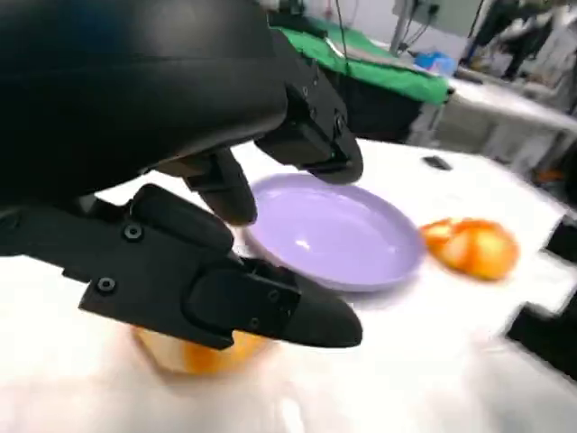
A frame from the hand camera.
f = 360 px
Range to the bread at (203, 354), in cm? about 22.4 centimetres
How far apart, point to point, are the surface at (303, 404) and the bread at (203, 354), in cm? about 7.3 centimetres
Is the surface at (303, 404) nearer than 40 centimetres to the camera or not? yes
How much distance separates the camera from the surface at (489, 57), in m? about 2.278 metres
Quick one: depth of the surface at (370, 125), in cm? about 102.7 centimetres
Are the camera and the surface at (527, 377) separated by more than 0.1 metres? yes
